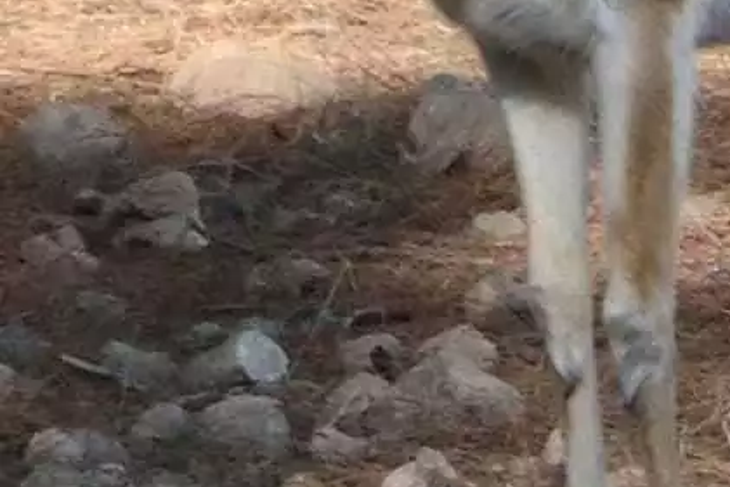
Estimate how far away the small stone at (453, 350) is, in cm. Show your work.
Edges: (420, 347), (498, 361)
True size ≈ 11.9 cm
Apparent size = √((498 - 420)² + (361 - 347)²) = 79 px
Focal length ≈ 7520 px
Depth = focal length · true size / apparent size = 7520 · 11.9 / 79 = 1132.8 cm
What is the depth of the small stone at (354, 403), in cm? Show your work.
Edges: (326, 402), (392, 402)
True size ≈ 9.6 cm
Apparent size = 392 - 326 = 66 px
Depth = focal length · true size / apparent size = 7520 · 9.6 / 66 = 1093.8 cm
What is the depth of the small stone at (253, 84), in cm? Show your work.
Edges: (169, 79), (338, 86)
True size ≈ 30.0 cm
Apparent size = √((338 - 169)² + (86 - 79)²) = 169 px
Depth = focal length · true size / apparent size = 7520 · 30.0 / 169 = 1334.9 cm
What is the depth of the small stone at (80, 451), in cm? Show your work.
Edges: (26, 447), (125, 453)
True size ≈ 13.9 cm
Apparent size = √((125 - 26)² + (453 - 447)²) = 99 px
Depth = focal length · true size / apparent size = 7520 · 13.9 / 99 = 1055.8 cm
